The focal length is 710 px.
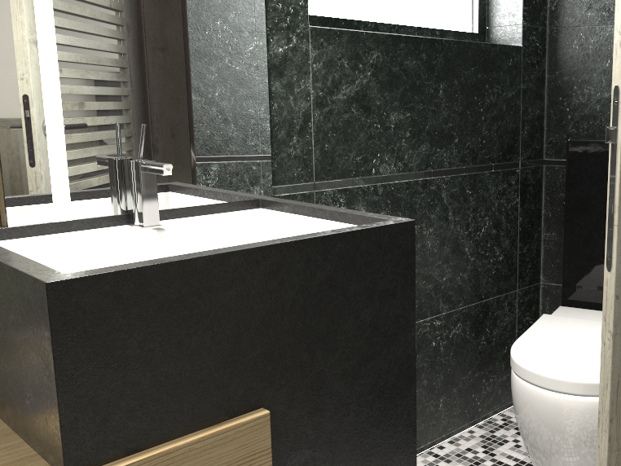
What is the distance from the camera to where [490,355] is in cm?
289

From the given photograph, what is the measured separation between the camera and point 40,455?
1313 millimetres

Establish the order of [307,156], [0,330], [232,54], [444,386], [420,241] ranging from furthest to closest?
[444,386], [420,241], [307,156], [232,54], [0,330]

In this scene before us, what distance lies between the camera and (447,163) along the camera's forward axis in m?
2.58

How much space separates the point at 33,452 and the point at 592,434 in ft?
4.66

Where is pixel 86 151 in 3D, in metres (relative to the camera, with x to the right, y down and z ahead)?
(-0.51, -0.19, 1.77)

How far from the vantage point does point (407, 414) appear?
170 cm

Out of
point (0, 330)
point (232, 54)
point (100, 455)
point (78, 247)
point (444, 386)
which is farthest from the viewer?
point (444, 386)

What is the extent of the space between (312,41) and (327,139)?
0.98ft

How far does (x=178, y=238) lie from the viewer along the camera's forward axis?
1.79 m

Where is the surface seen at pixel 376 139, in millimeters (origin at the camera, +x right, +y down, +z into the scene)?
(217, -309, 2357)

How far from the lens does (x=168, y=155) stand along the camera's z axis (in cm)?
188

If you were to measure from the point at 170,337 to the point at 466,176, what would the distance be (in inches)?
64.3

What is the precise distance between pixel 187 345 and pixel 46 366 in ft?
0.73

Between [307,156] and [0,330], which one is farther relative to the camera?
[307,156]

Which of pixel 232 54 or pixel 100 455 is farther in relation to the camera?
pixel 232 54

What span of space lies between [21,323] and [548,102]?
7.53 ft

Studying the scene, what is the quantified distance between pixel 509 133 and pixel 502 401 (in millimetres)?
1148

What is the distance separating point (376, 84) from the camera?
2.33m

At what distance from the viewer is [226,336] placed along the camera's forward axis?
4.50ft

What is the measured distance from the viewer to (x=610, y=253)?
0.98m

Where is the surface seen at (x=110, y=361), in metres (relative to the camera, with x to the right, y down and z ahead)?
(-0.32, 0.21, 1.25)
